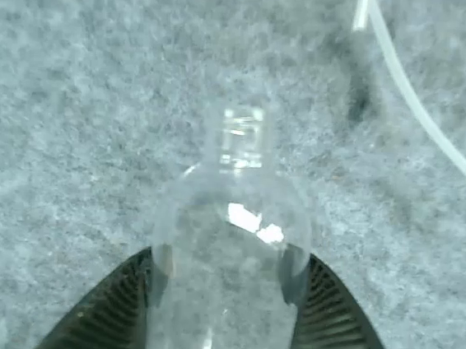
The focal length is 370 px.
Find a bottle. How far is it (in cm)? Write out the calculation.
Pixel: (232, 238)
Opposite edges: (152, 242), (309, 252)
Apparent size = sqrt((309 - 152)**2 + (252 - 242)**2) = 157 px
Real size ~ 5.1 cm
Distance from the camera = focal length * real size / apparent size = 370 * 5.1 / 157 = 12.0 cm
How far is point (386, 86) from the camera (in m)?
0.12
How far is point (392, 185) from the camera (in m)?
0.12
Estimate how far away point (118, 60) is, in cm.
11.5
